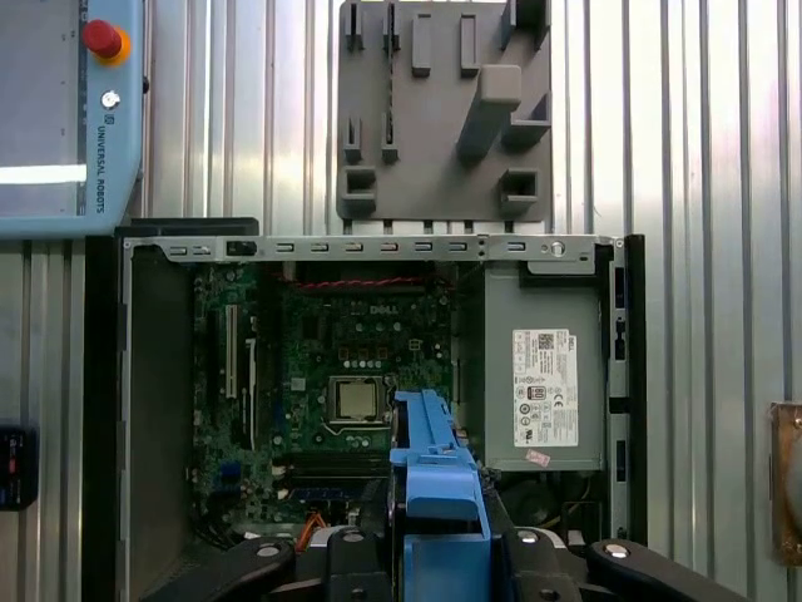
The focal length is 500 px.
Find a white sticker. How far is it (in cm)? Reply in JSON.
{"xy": [545, 384], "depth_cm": 33.0}
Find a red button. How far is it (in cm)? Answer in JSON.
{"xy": [100, 38], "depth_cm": 42.9}
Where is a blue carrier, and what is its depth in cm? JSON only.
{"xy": [432, 470], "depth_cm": 14.0}
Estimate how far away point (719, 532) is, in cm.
48.3
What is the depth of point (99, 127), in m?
0.45
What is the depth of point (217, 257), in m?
0.32
